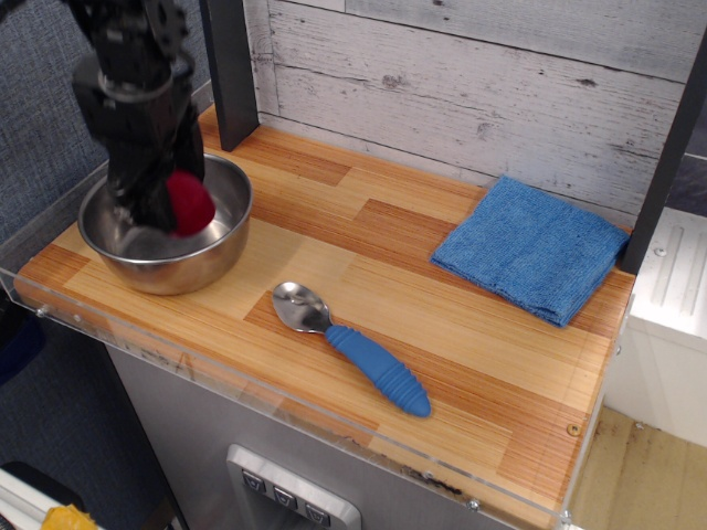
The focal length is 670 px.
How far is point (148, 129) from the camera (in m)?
0.39
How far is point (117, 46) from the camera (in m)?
0.35
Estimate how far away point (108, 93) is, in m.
0.37
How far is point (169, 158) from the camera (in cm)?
43.6
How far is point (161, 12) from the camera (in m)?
0.35
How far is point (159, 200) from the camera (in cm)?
41.3
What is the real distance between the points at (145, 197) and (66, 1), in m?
0.12
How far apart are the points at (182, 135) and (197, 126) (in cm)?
1.1
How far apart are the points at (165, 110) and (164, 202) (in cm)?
5.7
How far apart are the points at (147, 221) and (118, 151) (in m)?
0.06
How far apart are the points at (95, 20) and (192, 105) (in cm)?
11.1
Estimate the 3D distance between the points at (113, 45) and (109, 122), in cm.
5.7
